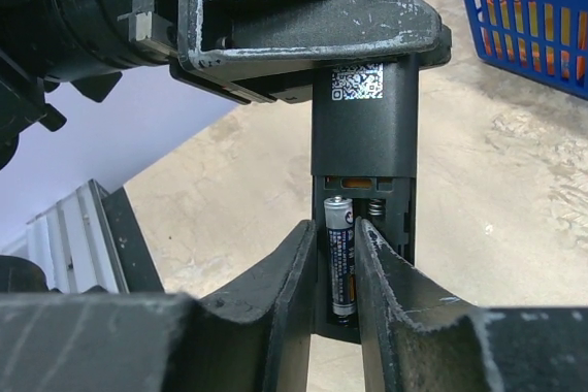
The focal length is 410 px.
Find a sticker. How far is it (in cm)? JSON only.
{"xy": [355, 80], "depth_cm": 13.9}
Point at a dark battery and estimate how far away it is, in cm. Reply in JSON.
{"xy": [339, 211], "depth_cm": 13.7}
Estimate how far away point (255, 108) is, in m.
0.546
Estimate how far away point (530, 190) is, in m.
0.337
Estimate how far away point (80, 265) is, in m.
0.447
